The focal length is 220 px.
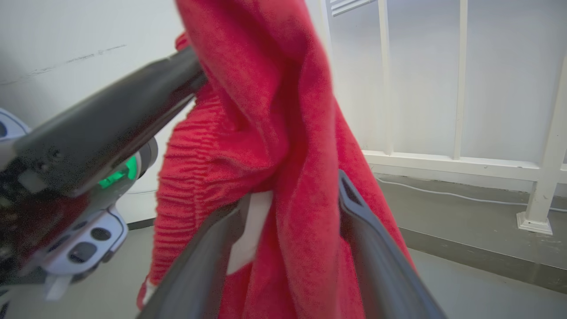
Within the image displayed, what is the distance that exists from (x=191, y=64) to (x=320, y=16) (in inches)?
30.74

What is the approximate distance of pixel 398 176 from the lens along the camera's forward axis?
950mm

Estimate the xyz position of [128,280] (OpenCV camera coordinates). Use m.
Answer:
(-0.589, 0.460, 0.808)

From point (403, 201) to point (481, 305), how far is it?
1.190 ft

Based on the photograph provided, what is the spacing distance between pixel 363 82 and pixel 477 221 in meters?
0.65

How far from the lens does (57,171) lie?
0.235ft

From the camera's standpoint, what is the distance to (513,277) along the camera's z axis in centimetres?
51.1

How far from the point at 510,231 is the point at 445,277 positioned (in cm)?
22.1

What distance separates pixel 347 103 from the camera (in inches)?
40.41

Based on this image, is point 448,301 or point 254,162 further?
point 448,301

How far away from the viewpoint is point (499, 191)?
27.95 inches

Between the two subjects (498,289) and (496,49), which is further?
(496,49)

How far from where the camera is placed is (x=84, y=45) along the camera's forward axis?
31.59 inches

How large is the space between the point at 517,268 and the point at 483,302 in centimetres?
12.4

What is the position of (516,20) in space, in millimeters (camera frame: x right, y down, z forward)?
(675, -406, 577)

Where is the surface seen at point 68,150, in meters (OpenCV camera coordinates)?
(-0.077, -0.003, 0.075)

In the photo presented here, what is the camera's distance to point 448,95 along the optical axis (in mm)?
761

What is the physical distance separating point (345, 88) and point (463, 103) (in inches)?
19.99

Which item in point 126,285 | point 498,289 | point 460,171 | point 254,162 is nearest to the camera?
point 254,162

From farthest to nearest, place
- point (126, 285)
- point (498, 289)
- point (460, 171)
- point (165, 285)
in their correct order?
point (126, 285) > point (460, 171) > point (498, 289) > point (165, 285)

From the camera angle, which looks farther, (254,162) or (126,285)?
(126,285)

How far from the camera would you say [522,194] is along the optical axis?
2.188 ft

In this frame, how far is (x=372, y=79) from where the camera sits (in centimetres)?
91.0
